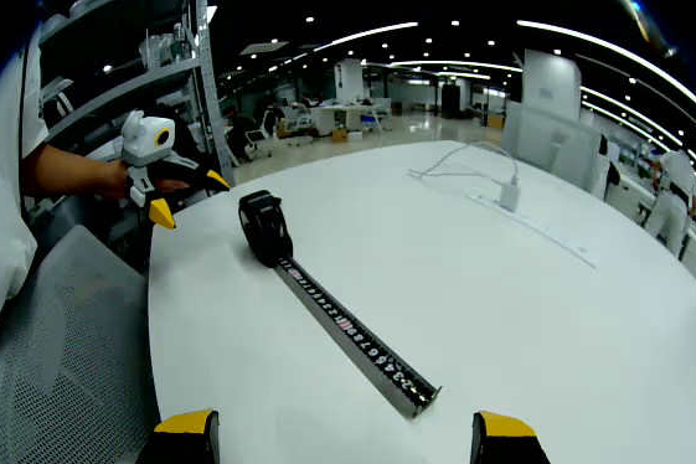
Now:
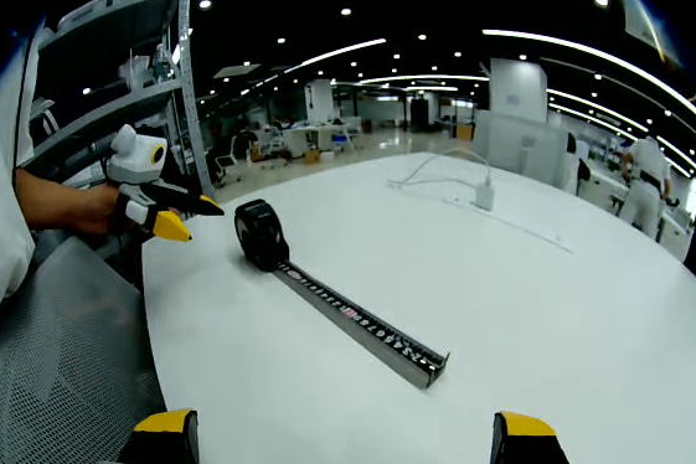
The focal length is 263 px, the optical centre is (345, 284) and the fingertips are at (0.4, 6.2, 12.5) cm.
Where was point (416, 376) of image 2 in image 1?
[404, 404]
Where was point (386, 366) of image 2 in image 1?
[375, 388]
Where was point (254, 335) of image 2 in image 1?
[247, 338]
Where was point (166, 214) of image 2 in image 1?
[157, 203]
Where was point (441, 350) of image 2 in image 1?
[432, 381]
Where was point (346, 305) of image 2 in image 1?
[343, 315]
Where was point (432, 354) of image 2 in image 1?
[424, 383]
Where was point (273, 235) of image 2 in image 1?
[275, 229]
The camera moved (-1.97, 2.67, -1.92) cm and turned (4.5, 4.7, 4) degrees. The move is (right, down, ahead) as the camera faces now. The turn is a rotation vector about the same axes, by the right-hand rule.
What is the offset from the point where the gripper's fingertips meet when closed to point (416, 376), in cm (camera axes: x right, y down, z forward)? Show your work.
Match in image 1: (404, 404)
Lens distortion: too large to triangulate
Depth by eye ≈ 18.9 cm
Right of the camera ≈ 5.4 cm
Down from the camera ≈ 7.1 cm
Offset = (right, down, depth) - fingertips = (5.4, 7.1, 18.9) - (0.4, 6.2, 12.5) = (5.0, 0.9, 6.4) cm
Between the fingers? no
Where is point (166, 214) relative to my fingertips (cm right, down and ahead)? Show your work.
Match in image 1: (157, 203)
Lens distortion: too large to triangulate
Depth by eye ≈ 21.9 cm
Right of the camera ≈ -18.4 cm
Down from the camera ≈ -7.2 cm
Offset = (right, down, depth) - fingertips = (-18.4, -7.2, 21.9) - (0.4, 6.2, 12.5) = (-18.8, -13.4, 9.4) cm
Between the fingers? no
